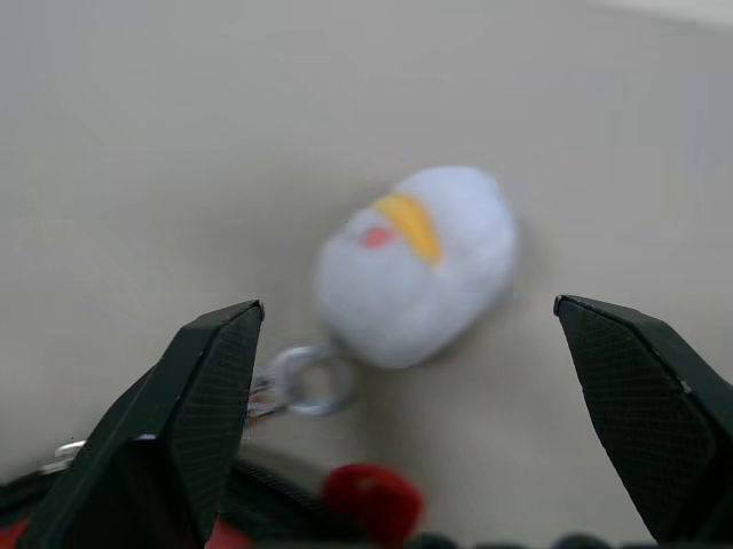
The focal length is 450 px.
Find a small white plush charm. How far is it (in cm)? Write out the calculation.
Position in the image: (412, 262)
Opposite edges: (370, 204), (467, 327)
Size in pixels = √((467 − 370)² + (327 − 204)²) = 157 px
Actual size ≈ 4.8 cm
Distance from the camera = focal length × actual size ÷ size in pixels = 450 × 4.8 ÷ 157 = 13.8 cm
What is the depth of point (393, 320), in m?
0.124
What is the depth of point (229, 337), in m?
0.081
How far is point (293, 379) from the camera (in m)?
0.144
